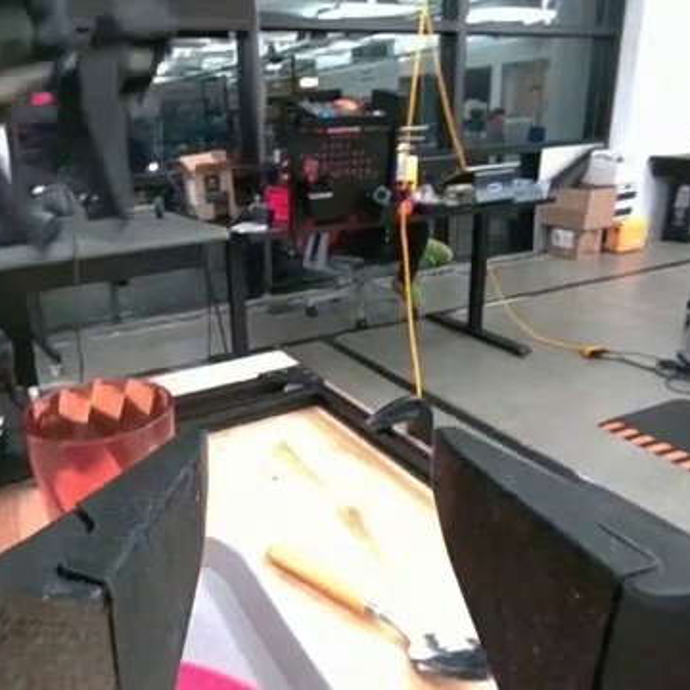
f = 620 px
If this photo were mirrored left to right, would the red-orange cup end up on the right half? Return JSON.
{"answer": "yes"}
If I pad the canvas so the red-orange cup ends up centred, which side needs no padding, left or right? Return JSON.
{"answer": "right"}
